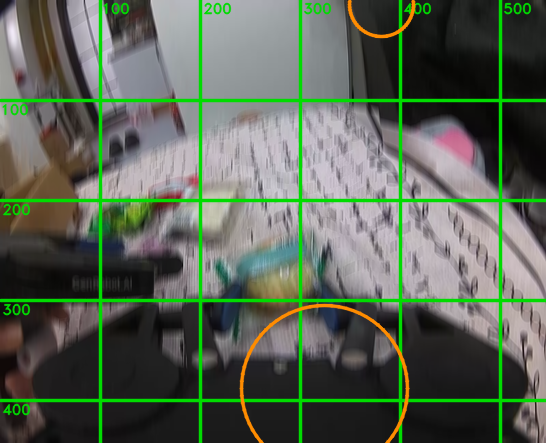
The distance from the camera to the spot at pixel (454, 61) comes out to 6.4 inches.
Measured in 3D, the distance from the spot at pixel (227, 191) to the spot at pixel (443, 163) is 7.8 inches.
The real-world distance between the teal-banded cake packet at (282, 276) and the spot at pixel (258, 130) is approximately 10.4 inches.
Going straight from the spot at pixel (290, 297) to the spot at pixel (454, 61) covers 10.0 inches.
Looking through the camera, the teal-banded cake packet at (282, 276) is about 5.2 inches away.
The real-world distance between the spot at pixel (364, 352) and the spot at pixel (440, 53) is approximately 11.1 inches.
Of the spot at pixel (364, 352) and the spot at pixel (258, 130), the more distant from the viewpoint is the spot at pixel (258, 130).
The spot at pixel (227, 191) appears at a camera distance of 8.5 inches.
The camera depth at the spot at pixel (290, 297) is 5.0 inches.
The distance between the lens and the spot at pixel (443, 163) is 7.6 inches.
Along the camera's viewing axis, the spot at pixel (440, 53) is 7.1 inches out.
